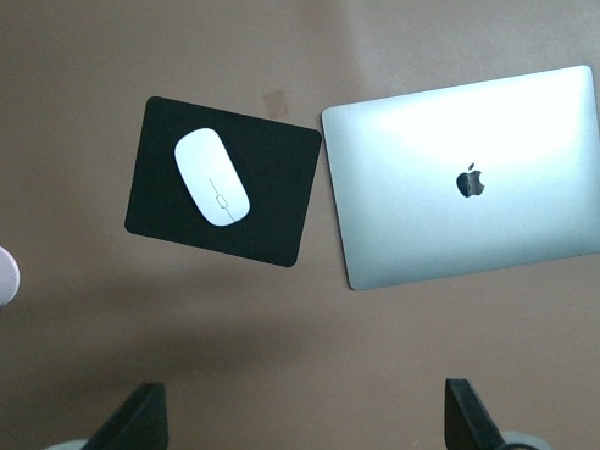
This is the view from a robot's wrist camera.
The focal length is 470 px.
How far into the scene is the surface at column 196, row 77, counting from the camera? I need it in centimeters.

54.2 cm.

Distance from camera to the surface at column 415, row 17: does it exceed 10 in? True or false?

True.

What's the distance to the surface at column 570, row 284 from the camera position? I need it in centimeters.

52.2 cm.

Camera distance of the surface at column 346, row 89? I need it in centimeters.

52.6 cm.

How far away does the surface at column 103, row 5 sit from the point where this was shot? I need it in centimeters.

54.5 cm.

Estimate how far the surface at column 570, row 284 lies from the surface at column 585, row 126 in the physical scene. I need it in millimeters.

181 mm.

